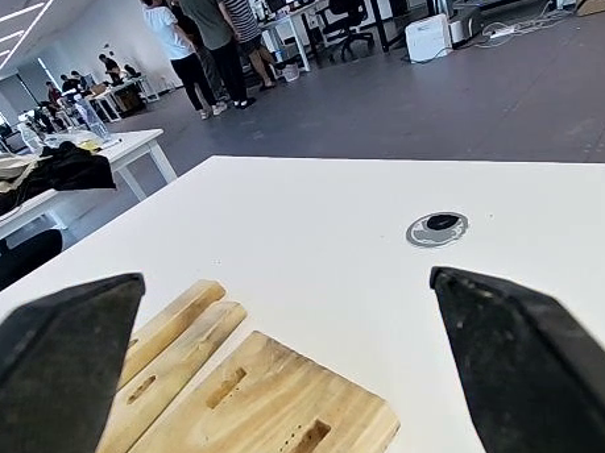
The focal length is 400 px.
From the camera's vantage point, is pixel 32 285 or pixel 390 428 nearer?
pixel 390 428

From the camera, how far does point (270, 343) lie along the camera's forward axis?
0.279 meters

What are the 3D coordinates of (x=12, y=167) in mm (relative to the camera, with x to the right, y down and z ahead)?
(-913, -185, 1261)

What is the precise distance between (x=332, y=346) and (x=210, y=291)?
0.515ft

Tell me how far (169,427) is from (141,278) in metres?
0.194

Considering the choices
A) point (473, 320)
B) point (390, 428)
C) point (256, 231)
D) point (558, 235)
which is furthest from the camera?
point (256, 231)

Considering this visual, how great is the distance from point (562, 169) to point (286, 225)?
28.4 centimetres

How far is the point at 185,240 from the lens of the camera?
0.581 m

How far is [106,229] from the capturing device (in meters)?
0.773

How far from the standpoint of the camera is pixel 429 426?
21.8 cm

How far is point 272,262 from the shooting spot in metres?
0.435

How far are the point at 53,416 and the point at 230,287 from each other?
368 millimetres

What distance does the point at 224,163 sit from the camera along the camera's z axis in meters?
0.782

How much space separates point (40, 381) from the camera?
61 millimetres

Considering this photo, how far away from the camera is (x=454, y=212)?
371 mm

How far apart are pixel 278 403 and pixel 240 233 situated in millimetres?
315

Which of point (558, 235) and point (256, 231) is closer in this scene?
point (558, 235)

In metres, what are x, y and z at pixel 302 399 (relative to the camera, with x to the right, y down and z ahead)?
(0.000, 0.100, 0.226)

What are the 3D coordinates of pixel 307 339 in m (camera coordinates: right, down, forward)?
(0.004, 0.091, 0.317)

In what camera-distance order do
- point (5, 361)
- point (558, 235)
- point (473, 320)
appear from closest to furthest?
point (5, 361) < point (473, 320) < point (558, 235)

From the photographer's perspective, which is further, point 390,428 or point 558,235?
point 558,235

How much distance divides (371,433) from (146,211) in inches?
25.61

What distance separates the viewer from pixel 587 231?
29.1 cm
